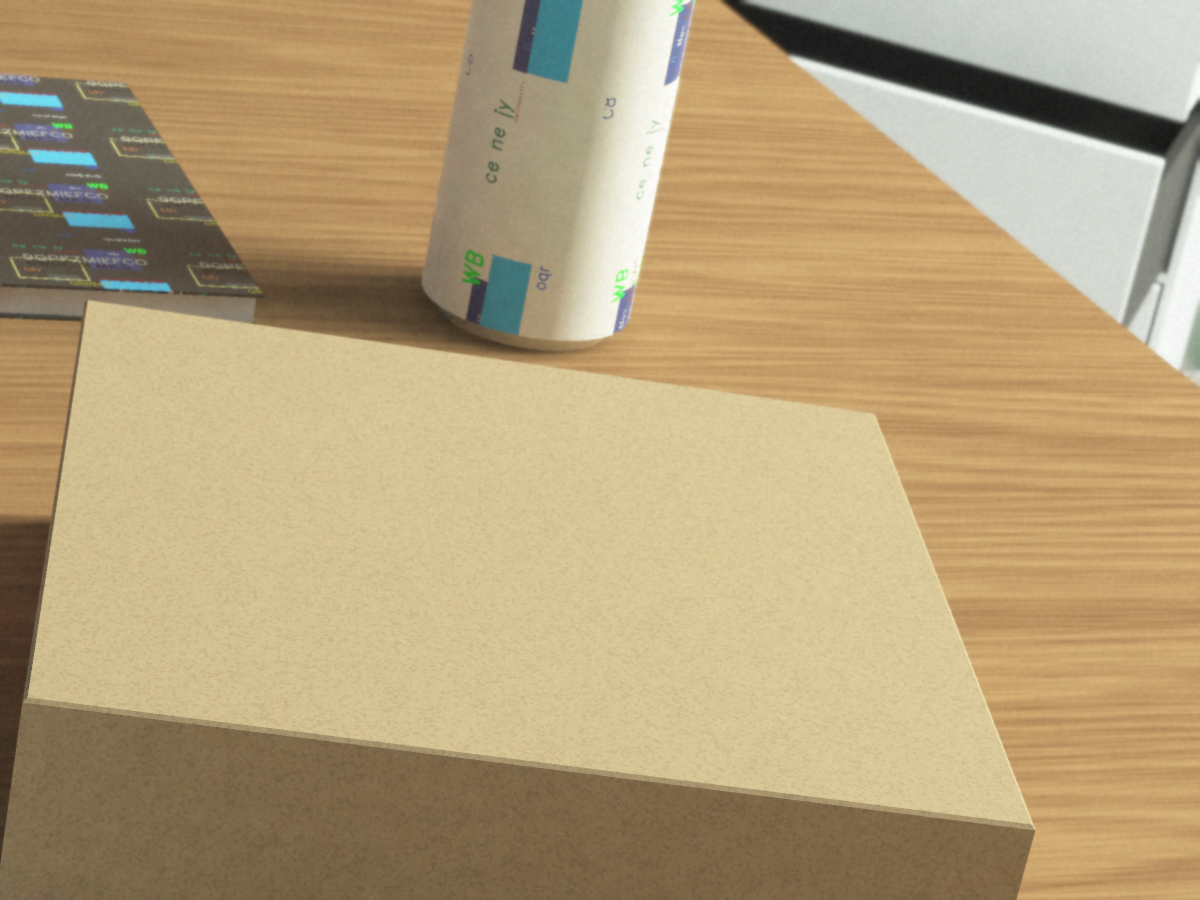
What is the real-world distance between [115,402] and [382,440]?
0.202 ft

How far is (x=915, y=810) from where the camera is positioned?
66.9 cm

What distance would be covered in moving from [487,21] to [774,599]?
29.6 cm

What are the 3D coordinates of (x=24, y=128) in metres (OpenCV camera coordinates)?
(-0.183, -0.102, 1.080)

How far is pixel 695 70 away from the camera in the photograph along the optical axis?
1.317 m

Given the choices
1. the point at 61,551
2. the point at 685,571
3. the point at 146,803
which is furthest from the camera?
the point at 685,571

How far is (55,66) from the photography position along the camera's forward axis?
46.29 inches

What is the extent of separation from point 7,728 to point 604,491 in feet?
0.476

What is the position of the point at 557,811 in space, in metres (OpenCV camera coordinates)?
(-0.008, 0.070, 0.662)

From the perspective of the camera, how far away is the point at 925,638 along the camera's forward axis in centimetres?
74.2

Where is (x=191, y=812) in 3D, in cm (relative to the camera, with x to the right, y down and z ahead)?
(-7.9, 7.0, 65.5)

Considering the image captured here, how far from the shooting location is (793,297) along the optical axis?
1.103 metres

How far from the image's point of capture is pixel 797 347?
3.483 ft

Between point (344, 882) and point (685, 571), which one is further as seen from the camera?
point (685, 571)

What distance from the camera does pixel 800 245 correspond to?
1151mm

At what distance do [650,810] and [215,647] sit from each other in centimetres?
9.3

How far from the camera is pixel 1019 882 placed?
0.677 m

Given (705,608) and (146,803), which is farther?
(705,608)

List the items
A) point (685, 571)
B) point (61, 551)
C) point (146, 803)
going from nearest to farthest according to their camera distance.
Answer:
point (146, 803) → point (61, 551) → point (685, 571)

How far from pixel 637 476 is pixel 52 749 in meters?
0.192

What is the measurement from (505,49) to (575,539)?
266mm

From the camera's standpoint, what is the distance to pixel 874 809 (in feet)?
2.190
